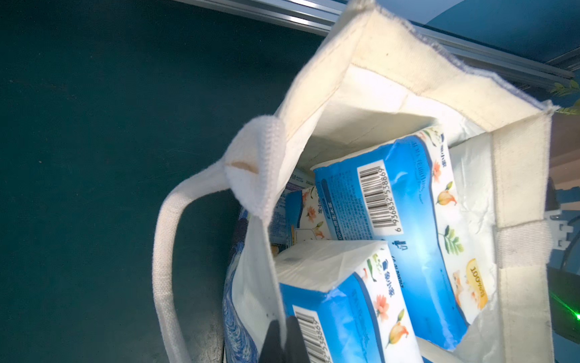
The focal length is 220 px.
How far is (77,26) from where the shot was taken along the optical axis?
28.8 centimetres

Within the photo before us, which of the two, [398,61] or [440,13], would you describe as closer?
[398,61]

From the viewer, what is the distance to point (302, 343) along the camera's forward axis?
7.6 cm

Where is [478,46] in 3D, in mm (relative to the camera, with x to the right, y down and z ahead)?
(375, -253, 453)

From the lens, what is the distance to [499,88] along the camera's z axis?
140 millimetres

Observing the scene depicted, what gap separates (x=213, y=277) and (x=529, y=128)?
1.244 ft

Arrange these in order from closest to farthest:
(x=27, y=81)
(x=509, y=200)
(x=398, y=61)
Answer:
(x=398, y=61) → (x=509, y=200) → (x=27, y=81)

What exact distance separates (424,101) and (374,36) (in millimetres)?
66

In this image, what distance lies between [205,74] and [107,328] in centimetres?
35.7

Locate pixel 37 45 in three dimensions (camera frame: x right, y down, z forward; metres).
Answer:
(-0.324, -0.163, 0.273)

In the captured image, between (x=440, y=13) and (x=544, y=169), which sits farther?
(x=440, y=13)

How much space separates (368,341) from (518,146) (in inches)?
6.80

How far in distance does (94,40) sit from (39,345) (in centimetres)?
37.1

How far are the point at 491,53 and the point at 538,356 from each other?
50.9 centimetres

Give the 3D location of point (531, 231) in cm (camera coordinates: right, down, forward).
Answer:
(19.2, 3.7, 18.5)

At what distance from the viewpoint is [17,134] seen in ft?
0.869

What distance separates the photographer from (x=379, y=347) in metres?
0.136

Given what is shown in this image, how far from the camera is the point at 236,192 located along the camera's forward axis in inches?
3.04

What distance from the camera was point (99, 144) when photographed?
0.962ft

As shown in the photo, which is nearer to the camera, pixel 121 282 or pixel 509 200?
pixel 509 200

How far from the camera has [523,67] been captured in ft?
1.648

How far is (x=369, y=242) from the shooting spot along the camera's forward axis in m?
0.154

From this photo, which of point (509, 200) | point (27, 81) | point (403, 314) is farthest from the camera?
point (27, 81)
